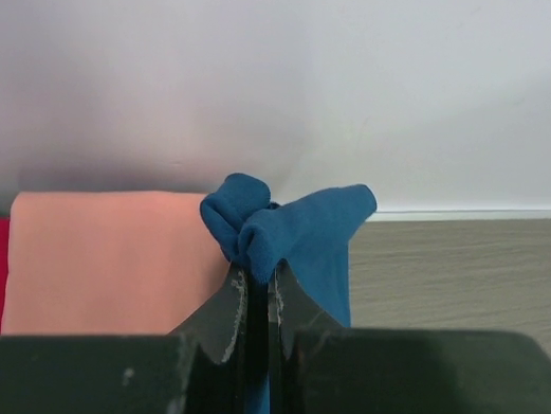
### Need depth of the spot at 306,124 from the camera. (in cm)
Roughly 36.6 cm.

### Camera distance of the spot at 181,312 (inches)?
Roughly 13.5 in.

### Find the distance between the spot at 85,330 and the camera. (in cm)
Roughly 32.0 cm.

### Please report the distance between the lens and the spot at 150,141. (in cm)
Roughly 36.1 cm.

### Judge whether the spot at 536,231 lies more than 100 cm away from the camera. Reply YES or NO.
NO.

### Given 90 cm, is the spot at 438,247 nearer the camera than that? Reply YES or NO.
YES.

